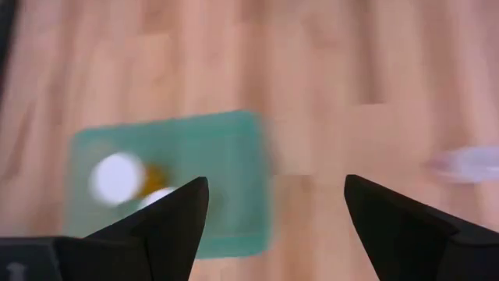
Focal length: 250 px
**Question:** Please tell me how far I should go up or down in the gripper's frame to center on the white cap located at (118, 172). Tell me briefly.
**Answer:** The gripper should go 49 millimetres down.

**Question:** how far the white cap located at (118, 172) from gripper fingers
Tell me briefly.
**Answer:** The white cap located at (118, 172) is 179 millimetres away.

